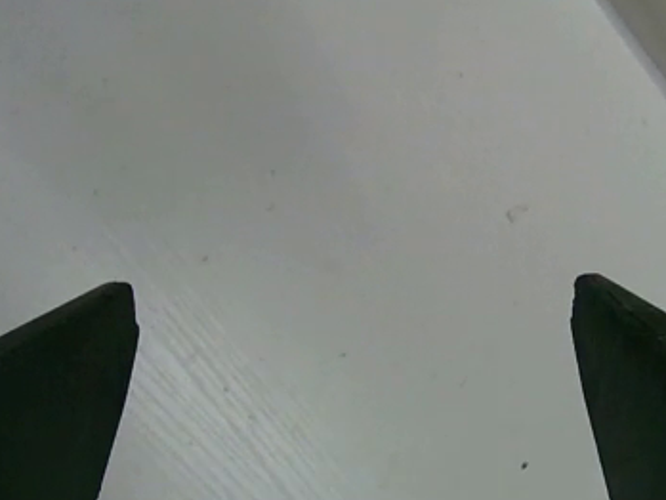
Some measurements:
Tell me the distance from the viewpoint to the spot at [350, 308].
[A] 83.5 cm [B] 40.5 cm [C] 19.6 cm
[B]
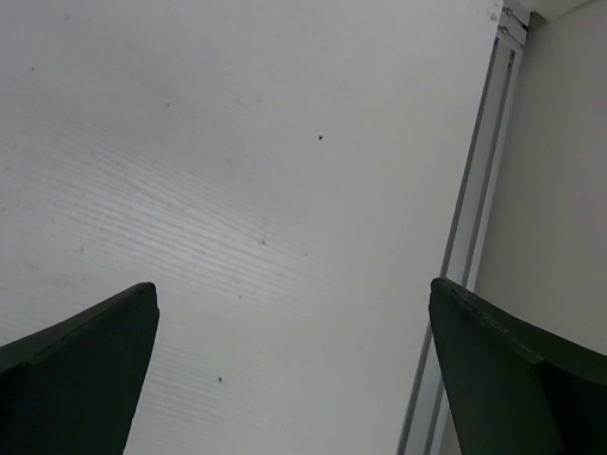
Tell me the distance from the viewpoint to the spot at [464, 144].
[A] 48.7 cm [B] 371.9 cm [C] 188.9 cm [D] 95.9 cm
[A]
